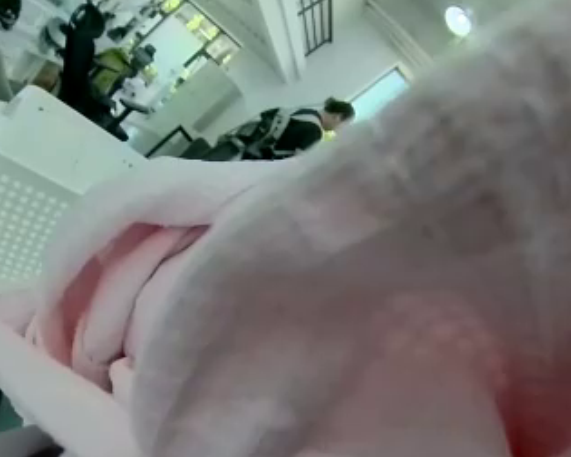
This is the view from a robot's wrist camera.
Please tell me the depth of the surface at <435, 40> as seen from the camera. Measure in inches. 179.7
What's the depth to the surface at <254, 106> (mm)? 5520
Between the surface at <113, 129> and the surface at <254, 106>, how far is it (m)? 4.161
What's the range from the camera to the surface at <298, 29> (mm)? 4163
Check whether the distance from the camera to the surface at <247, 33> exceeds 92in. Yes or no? Yes
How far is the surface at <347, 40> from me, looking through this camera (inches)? 206.3
